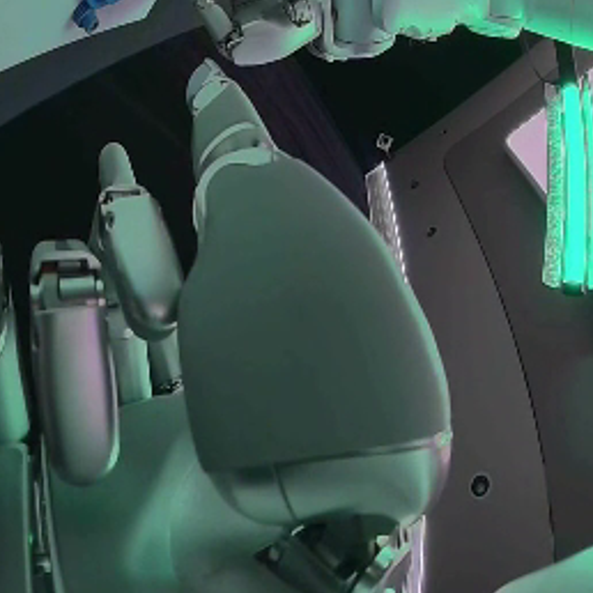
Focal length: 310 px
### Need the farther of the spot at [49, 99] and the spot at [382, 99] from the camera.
spot at [382, 99]

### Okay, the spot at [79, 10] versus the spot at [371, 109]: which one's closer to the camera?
spot at [79, 10]

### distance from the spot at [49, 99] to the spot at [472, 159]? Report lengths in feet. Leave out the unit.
9.4

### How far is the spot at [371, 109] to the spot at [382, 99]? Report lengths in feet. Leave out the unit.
0.4

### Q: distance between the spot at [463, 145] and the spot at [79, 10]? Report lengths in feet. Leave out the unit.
9.8

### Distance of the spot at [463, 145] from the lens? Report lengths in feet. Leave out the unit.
8.2

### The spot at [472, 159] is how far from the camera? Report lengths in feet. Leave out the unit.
7.8

